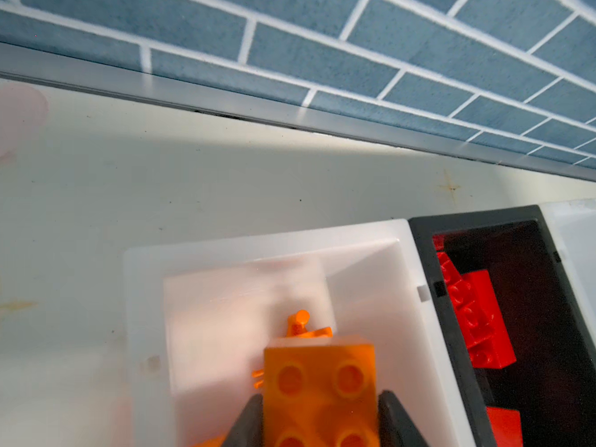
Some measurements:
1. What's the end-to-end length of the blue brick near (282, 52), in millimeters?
I'd put the blue brick near (282, 52) at 115 millimeters.
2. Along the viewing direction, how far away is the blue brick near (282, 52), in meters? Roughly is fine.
0.22 meters, roughly.
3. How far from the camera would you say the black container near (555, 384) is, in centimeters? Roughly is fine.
That's 20 centimeters.
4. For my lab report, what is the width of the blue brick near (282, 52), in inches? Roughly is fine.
About 1 inch across.
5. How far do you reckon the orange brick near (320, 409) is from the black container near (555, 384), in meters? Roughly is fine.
That's roughly 0.20 meters.
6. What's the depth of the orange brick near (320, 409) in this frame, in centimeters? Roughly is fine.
I'd estimate 8 centimeters.
